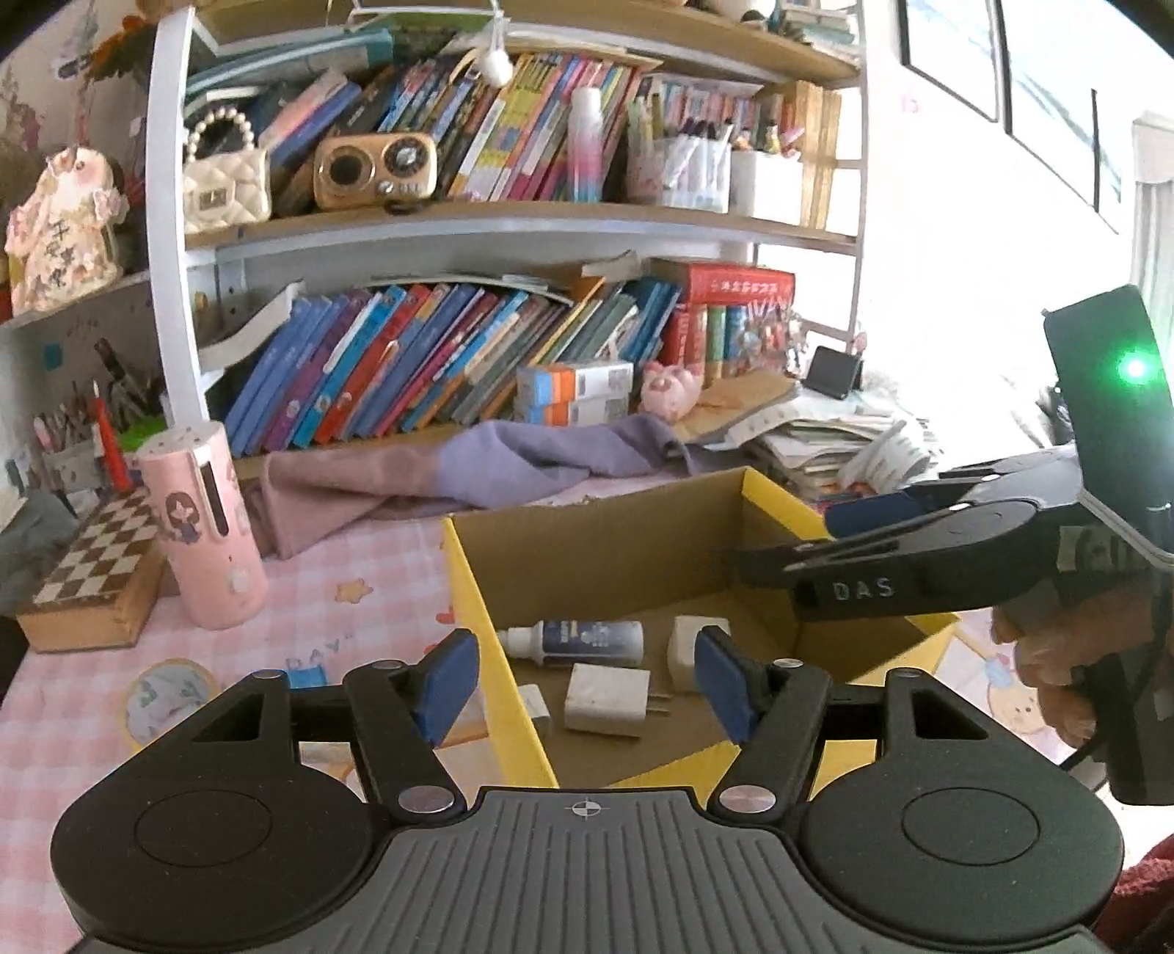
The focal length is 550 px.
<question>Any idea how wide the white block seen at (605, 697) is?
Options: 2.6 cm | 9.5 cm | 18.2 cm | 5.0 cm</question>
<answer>5.0 cm</answer>
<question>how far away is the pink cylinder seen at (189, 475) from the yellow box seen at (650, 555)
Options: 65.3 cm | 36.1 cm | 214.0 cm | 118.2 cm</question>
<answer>36.1 cm</answer>
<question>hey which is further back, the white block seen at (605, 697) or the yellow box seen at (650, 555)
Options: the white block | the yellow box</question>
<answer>the yellow box</answer>
